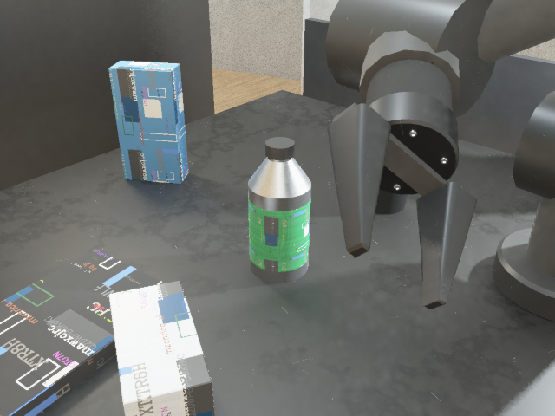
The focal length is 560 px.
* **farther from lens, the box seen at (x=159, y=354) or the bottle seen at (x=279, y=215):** the bottle
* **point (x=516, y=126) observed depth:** 985 millimetres
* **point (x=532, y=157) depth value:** 534 millimetres
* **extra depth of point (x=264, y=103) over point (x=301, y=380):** 630 millimetres
